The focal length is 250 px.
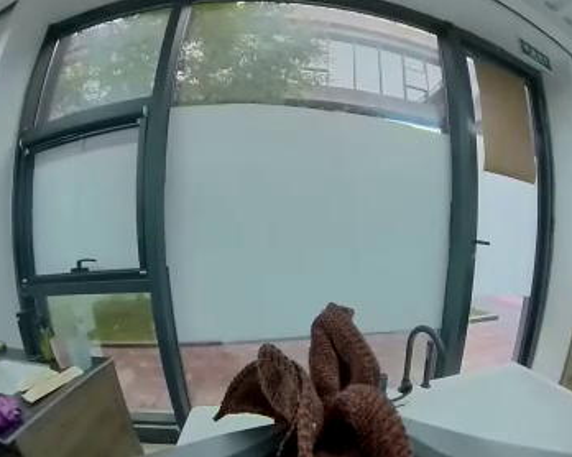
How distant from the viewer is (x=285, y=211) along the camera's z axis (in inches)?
49.18

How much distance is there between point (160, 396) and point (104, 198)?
3.668 feet

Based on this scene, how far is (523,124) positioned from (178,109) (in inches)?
87.59

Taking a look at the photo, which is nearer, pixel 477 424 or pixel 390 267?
pixel 477 424

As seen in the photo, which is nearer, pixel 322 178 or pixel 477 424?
pixel 477 424

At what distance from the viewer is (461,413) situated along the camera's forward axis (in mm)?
552

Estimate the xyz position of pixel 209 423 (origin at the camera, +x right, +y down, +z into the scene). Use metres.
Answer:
(-0.273, 0.600, 0.630)

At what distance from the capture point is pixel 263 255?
123.0 cm

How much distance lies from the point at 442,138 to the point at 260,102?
103.6cm

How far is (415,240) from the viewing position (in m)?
1.282

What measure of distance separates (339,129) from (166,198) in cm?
91.8

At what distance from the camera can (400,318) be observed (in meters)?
1.252

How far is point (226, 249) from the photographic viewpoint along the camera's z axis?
1.223 meters

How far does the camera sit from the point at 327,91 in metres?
1.299

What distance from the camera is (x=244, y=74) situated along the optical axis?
4.204ft

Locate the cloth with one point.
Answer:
[332,429]

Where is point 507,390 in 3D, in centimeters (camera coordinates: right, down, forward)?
(88.7, 59.9, 60.7)

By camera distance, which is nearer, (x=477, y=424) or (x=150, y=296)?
(x=477, y=424)
